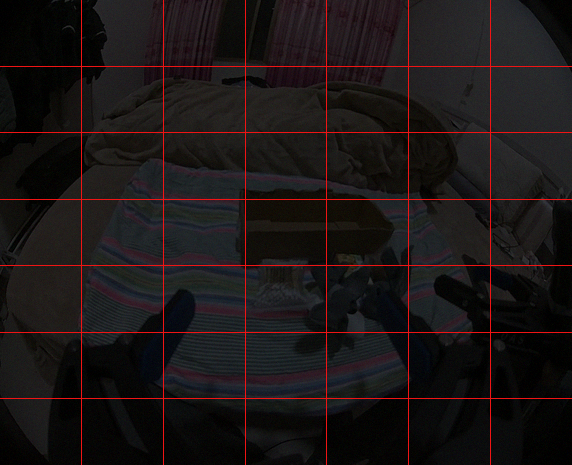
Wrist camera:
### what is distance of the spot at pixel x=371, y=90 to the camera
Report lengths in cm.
51 centimeters

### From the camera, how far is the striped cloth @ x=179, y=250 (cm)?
32 centimeters

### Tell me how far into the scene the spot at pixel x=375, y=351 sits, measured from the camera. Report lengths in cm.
27 centimeters

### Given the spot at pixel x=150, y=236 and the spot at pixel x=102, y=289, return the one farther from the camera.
the spot at pixel x=150, y=236

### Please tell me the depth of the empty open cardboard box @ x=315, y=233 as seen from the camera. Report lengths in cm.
31 centimeters

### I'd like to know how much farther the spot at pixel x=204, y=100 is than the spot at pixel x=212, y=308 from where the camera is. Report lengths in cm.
35 centimeters

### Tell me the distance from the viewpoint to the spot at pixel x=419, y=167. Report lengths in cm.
61 centimeters

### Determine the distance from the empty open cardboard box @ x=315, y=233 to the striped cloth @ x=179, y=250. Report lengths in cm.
21 centimeters

